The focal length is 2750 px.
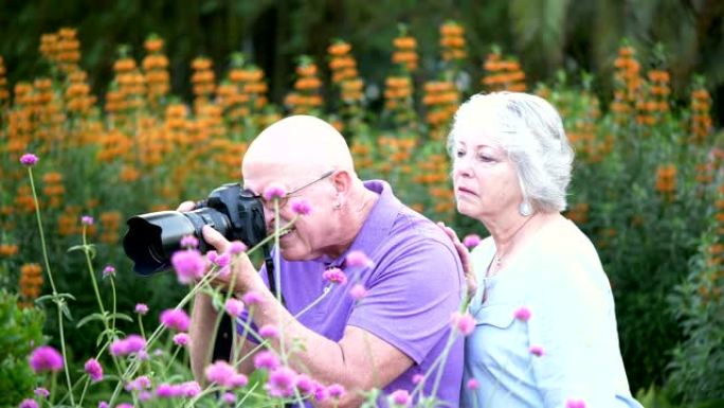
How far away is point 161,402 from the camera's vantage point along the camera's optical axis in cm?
427

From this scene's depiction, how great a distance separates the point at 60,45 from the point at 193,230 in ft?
22.9

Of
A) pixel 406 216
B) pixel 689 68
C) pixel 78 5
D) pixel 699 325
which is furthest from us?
pixel 78 5

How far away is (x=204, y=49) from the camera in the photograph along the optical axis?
19.6 m

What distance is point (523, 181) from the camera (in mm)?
5590

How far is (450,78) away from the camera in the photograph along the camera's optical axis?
12.0m

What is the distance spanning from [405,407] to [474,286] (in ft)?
6.73

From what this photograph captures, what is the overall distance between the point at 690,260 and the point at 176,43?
1064 cm

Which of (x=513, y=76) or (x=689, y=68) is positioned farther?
(x=689, y=68)

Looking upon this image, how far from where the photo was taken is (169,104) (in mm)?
13055

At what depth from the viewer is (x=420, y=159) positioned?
11.2 metres

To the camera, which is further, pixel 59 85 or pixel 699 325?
pixel 59 85

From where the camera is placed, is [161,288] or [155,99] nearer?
[161,288]

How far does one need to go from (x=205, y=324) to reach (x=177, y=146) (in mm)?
6162

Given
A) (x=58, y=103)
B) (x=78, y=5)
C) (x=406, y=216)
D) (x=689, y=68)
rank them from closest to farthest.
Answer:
1. (x=406, y=216)
2. (x=58, y=103)
3. (x=689, y=68)
4. (x=78, y=5)

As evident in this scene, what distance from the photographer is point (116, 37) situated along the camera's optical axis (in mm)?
18953

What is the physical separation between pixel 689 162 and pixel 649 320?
104cm

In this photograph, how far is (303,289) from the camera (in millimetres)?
5609

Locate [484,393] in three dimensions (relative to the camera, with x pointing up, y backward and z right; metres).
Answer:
(-0.38, -5.52, 0.25)

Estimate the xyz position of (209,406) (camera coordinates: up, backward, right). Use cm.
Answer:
(-33, -454, -25)

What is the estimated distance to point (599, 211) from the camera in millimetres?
10359

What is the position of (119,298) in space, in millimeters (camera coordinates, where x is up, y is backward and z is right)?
(-343, -10008, -884)

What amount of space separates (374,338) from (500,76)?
6558mm
